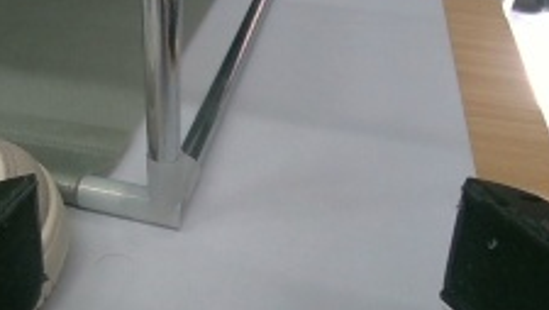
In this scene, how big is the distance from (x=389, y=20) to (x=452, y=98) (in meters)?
0.09

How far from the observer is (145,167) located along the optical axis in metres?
0.19

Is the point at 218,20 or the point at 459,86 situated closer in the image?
the point at 459,86

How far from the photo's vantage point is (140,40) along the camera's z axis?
27.5 cm

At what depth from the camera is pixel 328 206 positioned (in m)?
0.19

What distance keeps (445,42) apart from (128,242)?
219 mm

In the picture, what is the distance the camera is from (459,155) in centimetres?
22.5

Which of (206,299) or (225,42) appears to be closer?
(206,299)

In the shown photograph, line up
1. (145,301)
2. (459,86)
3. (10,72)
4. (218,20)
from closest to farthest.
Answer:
(145,301)
(10,72)
(459,86)
(218,20)

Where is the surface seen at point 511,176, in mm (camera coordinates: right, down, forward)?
(93, 9, 229)

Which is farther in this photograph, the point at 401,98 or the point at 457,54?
the point at 457,54

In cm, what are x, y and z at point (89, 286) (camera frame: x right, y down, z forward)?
(-5.5, 3.9, 14.9)

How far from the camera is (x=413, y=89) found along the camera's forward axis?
0.868ft

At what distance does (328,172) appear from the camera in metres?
0.21

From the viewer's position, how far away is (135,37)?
0.907 ft

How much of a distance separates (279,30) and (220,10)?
0.04 meters

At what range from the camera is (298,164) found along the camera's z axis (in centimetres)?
20.8

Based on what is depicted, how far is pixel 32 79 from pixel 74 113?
0.122 ft

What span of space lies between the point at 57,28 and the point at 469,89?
217mm

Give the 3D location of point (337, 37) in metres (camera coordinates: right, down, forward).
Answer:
(0.033, -0.064, 0.303)

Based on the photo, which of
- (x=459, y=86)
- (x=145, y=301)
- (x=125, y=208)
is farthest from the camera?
(x=459, y=86)

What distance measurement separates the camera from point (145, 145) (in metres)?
0.20

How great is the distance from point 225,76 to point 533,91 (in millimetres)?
157
